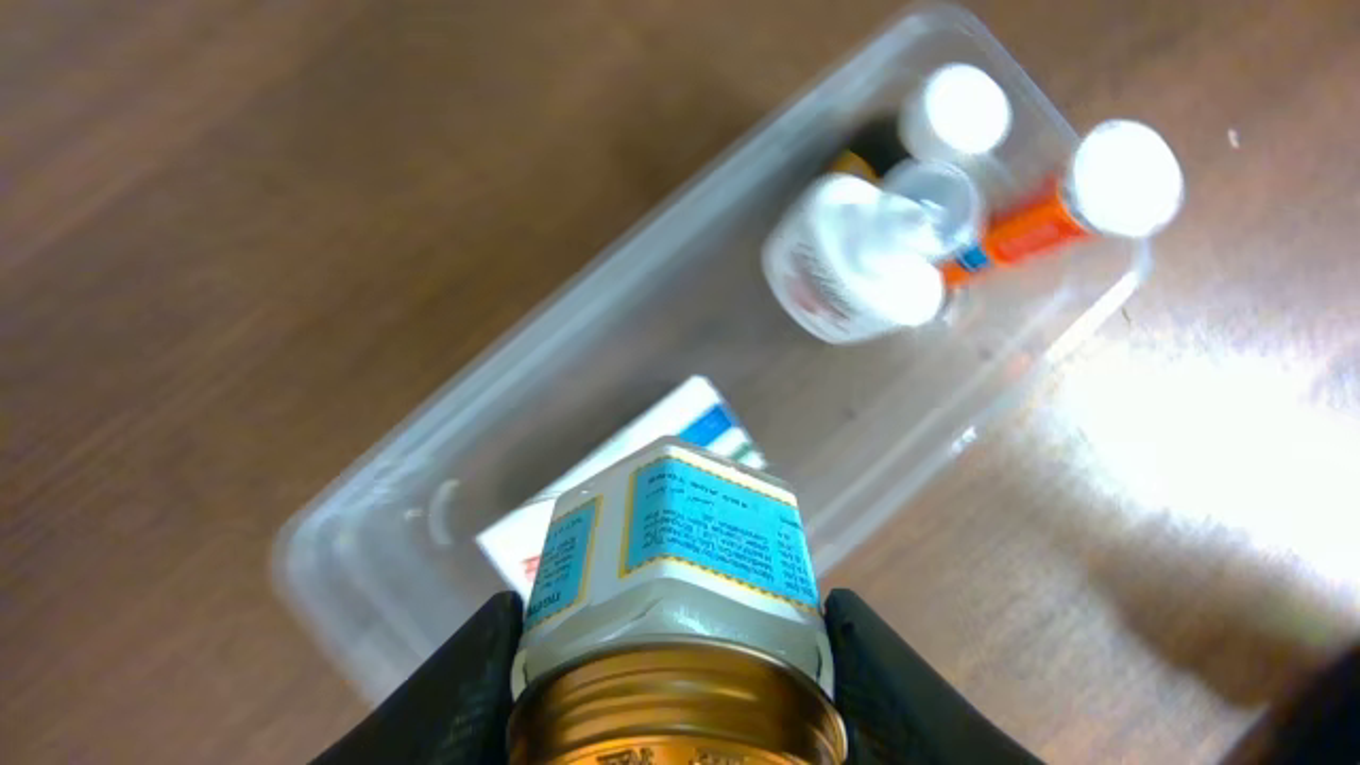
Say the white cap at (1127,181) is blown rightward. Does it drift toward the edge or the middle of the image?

the edge

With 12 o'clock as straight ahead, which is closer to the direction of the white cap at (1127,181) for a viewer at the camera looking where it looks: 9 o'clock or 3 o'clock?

3 o'clock

